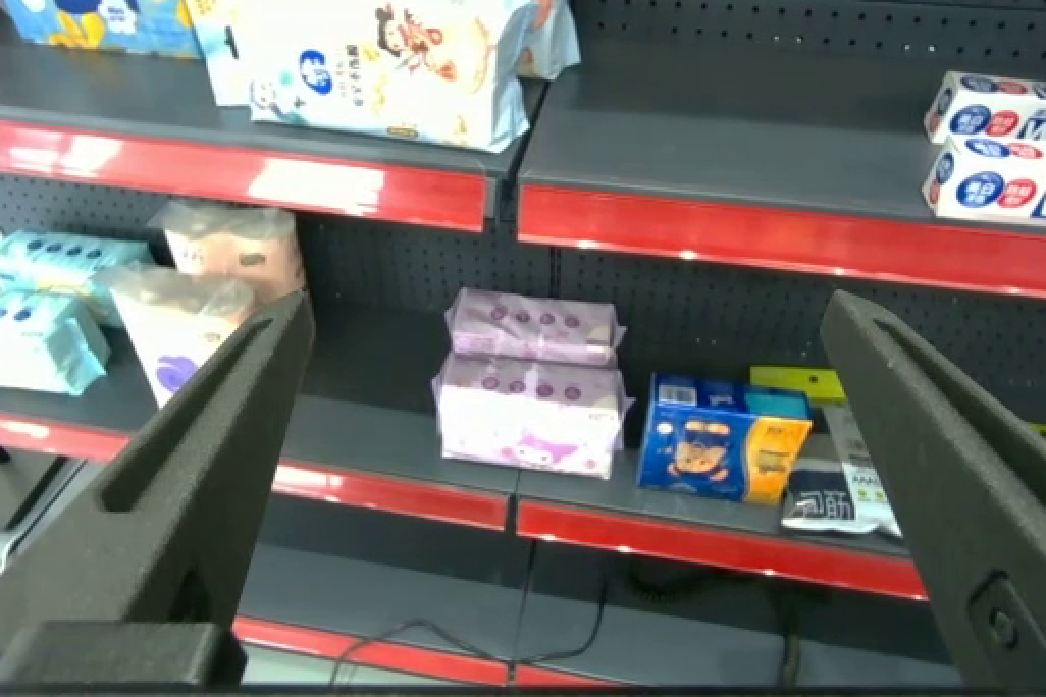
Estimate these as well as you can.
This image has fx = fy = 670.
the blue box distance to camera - 0.692 m
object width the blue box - 0.160 m
